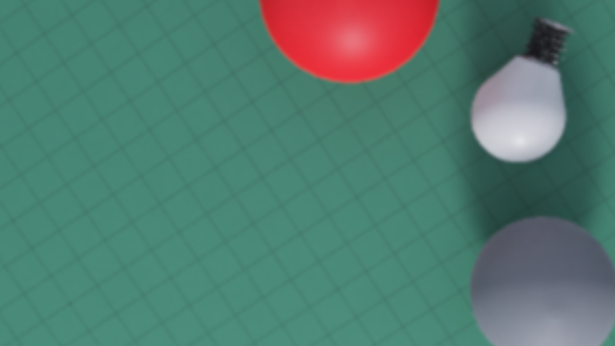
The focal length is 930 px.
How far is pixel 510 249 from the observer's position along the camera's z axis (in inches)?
13.36

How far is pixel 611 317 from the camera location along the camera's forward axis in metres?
0.337

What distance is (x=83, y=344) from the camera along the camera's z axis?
41.0cm

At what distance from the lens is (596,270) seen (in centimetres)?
33.2

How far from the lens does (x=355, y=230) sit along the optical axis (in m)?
0.388
